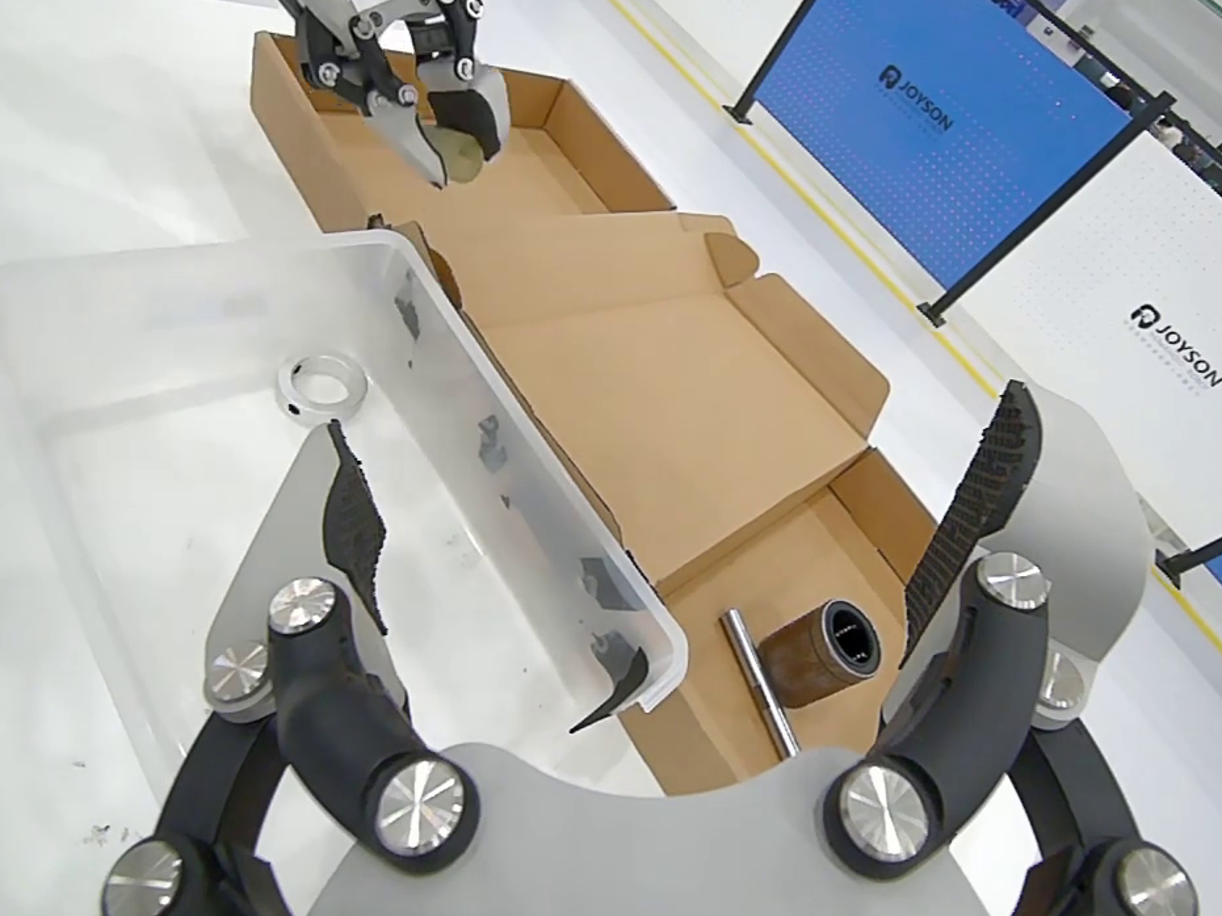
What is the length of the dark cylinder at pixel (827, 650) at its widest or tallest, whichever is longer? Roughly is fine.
I'd say 3 inches.
